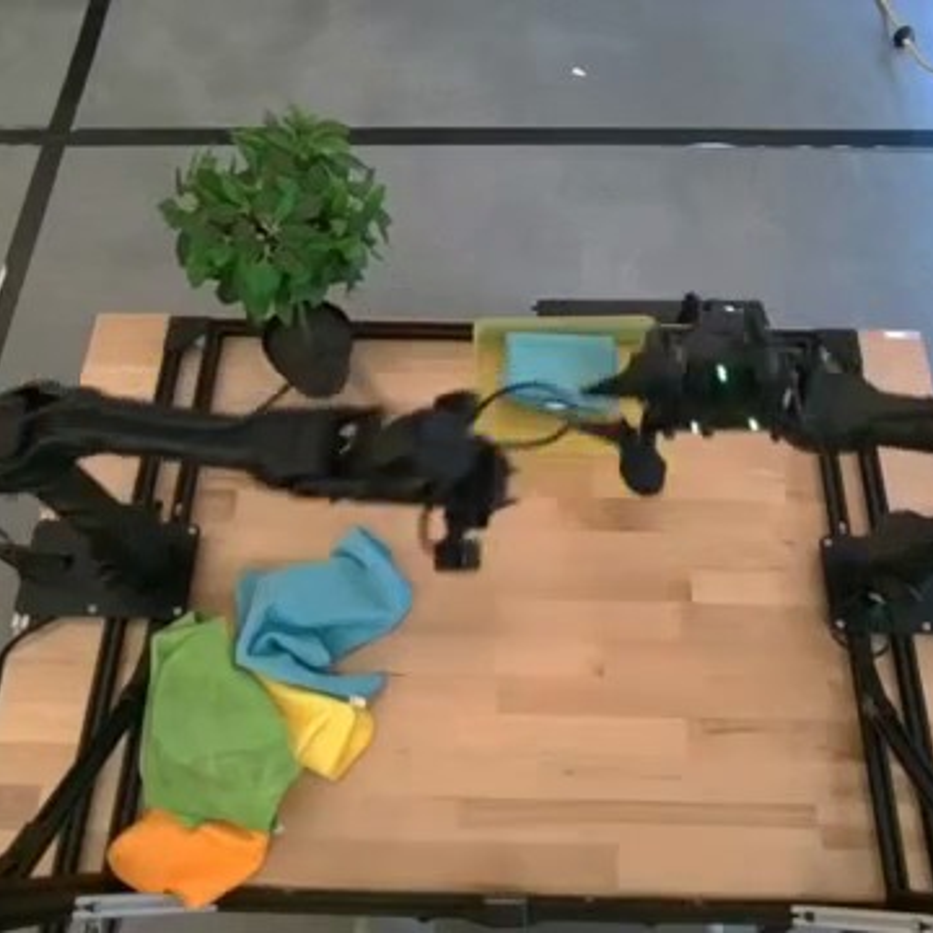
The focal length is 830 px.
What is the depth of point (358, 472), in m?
0.706
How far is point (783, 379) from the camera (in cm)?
77.2
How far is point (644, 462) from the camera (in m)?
0.815
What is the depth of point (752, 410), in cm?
79.7
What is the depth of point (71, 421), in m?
0.652
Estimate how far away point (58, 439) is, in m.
0.647
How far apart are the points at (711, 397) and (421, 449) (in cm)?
30.9
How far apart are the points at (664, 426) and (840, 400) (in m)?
0.170
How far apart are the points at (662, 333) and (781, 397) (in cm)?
16.4
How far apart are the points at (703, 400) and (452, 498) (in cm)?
26.9
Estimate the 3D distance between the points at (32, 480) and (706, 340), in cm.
59.5
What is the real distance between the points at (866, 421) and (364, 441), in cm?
44.9
